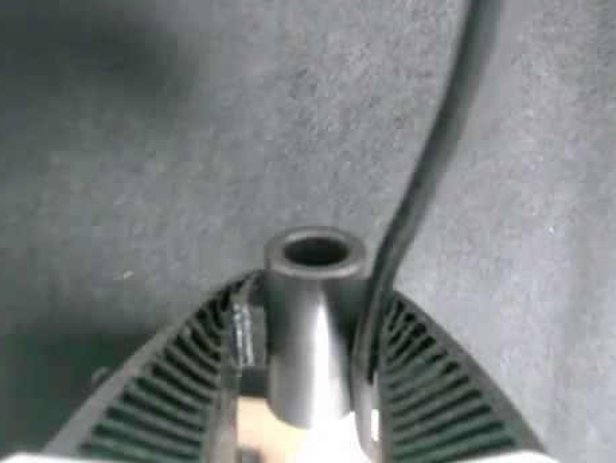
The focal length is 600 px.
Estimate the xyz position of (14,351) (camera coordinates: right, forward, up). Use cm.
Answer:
(-10.9, 23.5, -4.4)

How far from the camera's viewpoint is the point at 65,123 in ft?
0.711

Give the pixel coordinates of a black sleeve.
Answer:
(310, 333)

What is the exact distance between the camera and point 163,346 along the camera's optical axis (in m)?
0.104

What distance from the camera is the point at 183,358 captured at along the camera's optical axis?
102 mm

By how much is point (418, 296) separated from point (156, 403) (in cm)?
14.3

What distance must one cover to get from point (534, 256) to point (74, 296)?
0.168 m

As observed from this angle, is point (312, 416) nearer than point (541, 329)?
Yes

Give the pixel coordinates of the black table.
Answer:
(100,152)

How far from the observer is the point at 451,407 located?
3.58 inches

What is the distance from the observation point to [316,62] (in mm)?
206

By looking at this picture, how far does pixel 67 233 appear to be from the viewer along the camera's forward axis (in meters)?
0.225

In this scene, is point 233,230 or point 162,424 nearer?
point 162,424

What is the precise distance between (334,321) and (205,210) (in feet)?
0.382

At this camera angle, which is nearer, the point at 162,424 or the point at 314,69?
the point at 162,424

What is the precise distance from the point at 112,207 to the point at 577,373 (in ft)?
0.593

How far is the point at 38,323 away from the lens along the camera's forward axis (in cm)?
23.2

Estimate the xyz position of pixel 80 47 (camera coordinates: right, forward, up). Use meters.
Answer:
(-0.078, 0.211, 0.063)

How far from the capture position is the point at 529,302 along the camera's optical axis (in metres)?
0.219

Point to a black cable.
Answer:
(463, 84)
